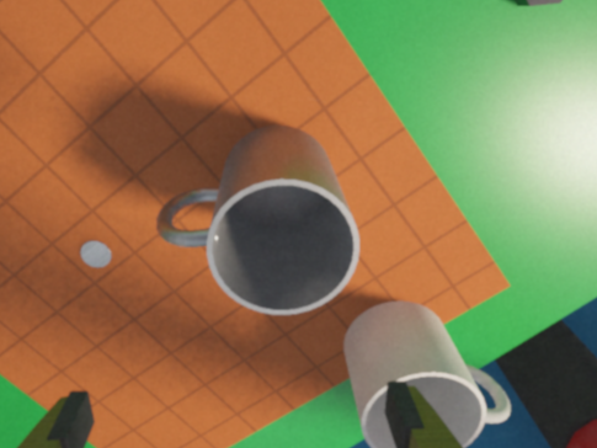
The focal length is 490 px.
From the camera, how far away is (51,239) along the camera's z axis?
36.9cm

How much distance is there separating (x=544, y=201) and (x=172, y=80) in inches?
11.42

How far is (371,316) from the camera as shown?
406 mm

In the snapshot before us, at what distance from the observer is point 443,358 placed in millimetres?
353

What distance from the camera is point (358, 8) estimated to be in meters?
0.32

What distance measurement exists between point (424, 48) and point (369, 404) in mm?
246

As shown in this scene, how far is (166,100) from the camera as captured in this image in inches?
13.06

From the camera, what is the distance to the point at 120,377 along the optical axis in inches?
16.95

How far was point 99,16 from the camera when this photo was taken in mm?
307

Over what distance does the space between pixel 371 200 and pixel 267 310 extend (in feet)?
0.46

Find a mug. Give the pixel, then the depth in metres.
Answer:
(273, 225), 0.373 metres

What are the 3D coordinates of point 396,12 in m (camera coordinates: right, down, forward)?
(0.063, -0.137, 0.322)

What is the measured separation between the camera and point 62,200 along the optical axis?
357 millimetres

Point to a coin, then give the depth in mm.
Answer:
[96,254], 375 mm

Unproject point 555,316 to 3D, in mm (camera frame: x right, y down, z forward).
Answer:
(219, 80, 433)
